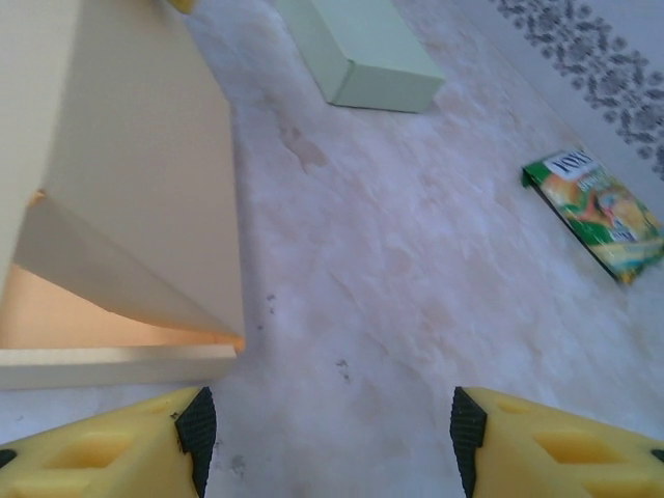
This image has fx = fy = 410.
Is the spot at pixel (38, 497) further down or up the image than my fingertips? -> down
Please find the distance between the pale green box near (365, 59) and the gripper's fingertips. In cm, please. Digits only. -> 29.9
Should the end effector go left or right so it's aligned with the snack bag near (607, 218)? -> right
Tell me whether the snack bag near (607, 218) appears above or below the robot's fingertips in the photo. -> above
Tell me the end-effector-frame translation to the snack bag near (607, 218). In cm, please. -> right by 26.1; down by 6.4; forward by 28.9
